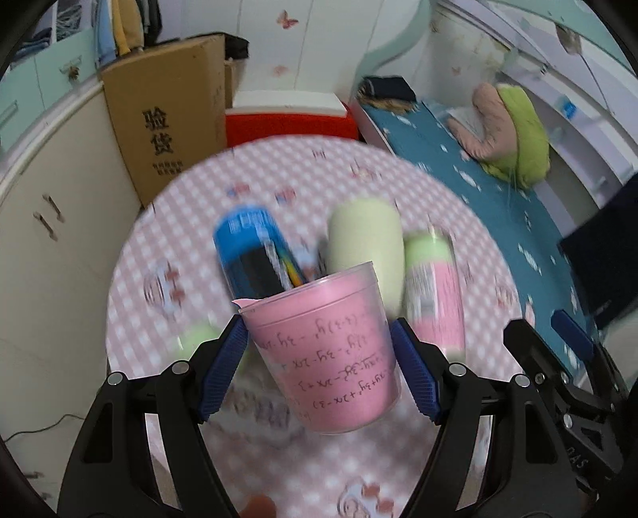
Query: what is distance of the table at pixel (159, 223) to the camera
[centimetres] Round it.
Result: 26 centimeters.
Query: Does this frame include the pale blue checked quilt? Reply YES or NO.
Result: NO.
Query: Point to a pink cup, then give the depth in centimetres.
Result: (325, 350), 9 centimeters
